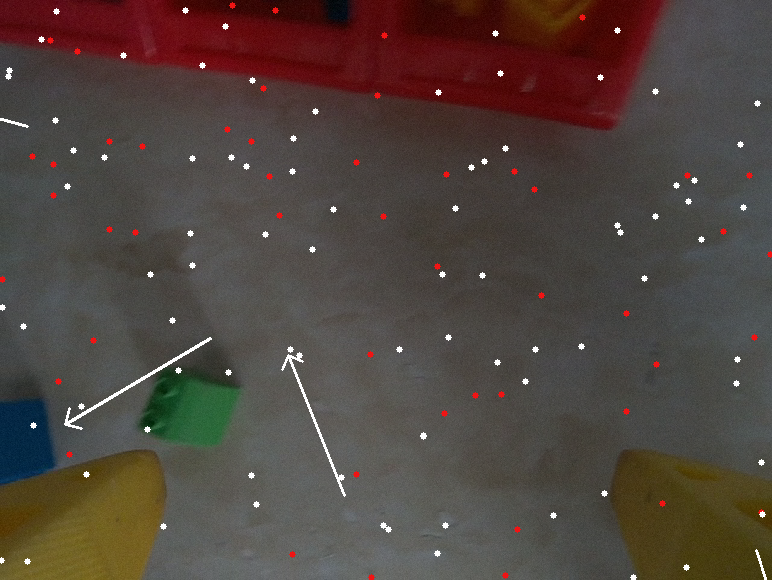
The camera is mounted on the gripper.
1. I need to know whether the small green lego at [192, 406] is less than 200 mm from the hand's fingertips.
yes
